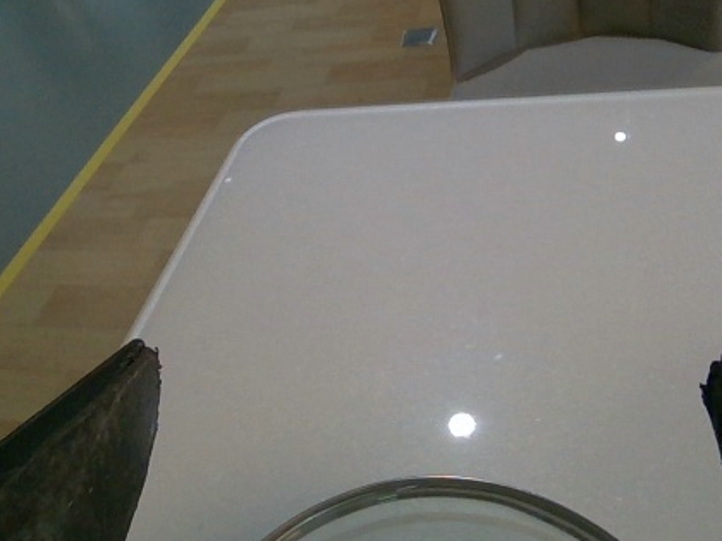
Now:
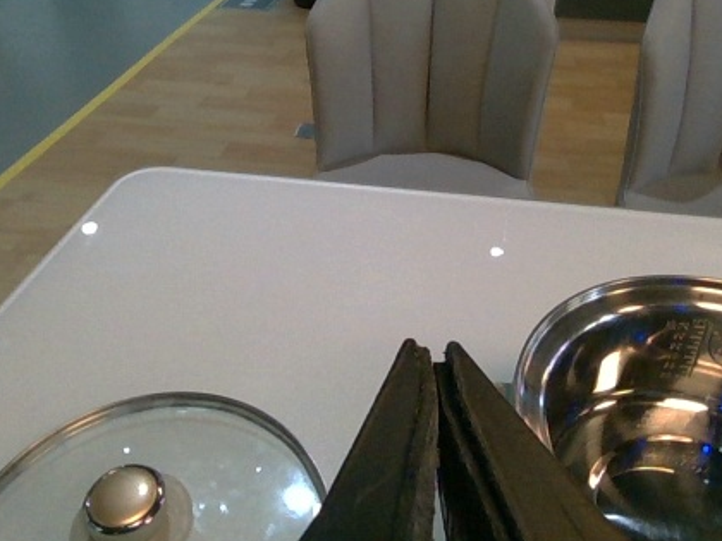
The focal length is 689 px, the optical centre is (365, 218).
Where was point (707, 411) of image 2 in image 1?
out of view
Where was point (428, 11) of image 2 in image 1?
out of view
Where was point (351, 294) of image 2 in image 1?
[617, 263]
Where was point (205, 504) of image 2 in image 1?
out of view
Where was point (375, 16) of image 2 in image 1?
out of view
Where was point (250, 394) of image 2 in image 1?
[518, 455]
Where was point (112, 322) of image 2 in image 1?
[281, 348]
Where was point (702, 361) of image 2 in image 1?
out of view
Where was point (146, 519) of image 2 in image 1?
out of view
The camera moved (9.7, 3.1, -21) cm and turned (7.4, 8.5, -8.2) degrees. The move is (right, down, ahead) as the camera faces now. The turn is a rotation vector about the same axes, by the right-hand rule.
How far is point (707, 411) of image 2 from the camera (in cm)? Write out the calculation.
Same point in image 1: out of view, so can't triangulate
Depth ≈ 43.4 cm
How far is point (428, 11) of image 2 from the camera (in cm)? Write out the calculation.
Same point in image 1: out of view, so can't triangulate
Depth ≈ 136.9 cm
